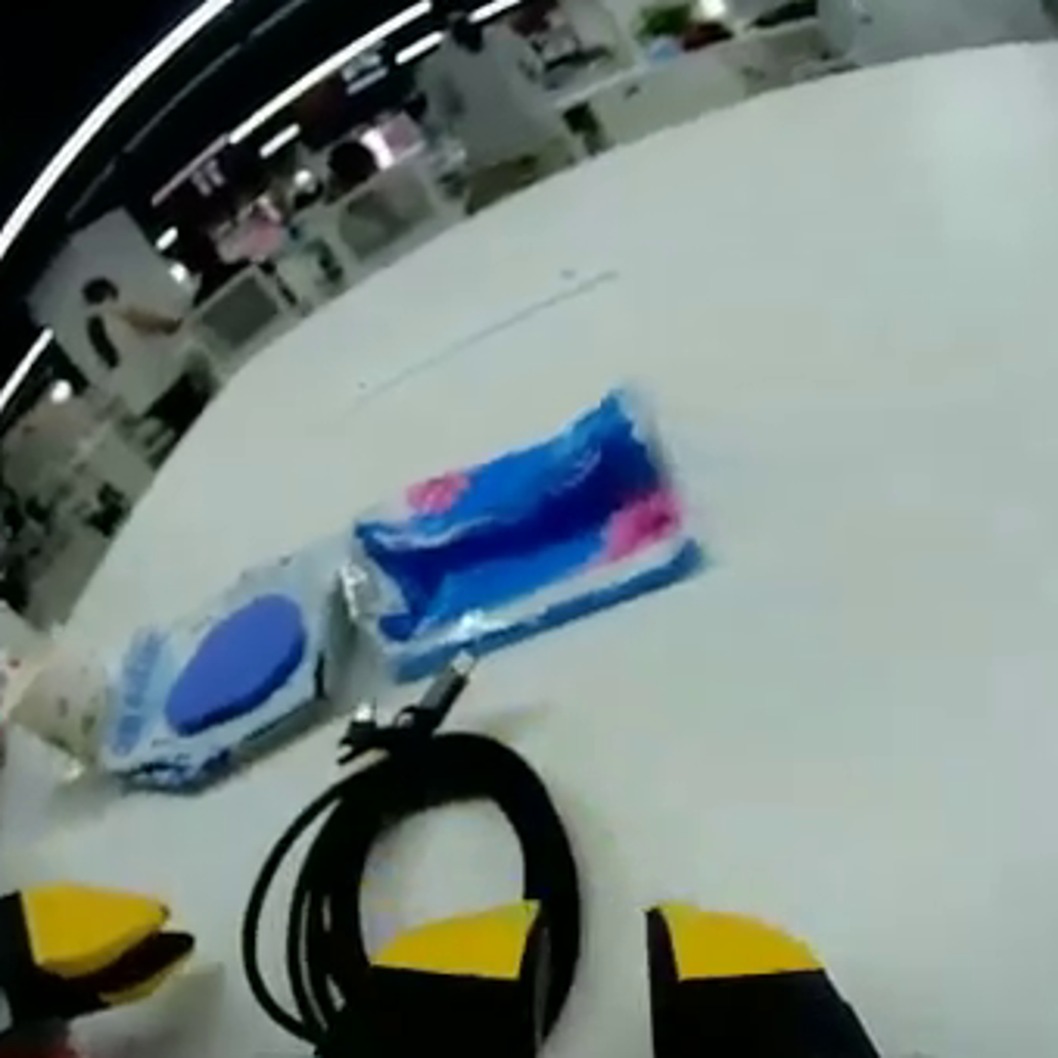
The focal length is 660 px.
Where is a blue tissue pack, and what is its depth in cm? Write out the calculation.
Location: (561, 530)
Opposite edges: (360, 596), (671, 476)
Size in pixels = √((671 - 360)² + (596 - 476)²) = 333 px
True size ≈ 13.3 cm
Distance from the camera = focal length · true size / size in pixels = 660 · 13.3 / 333 = 26.4 cm
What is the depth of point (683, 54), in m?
2.35
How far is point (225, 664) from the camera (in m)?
0.30
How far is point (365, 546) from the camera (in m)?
0.26
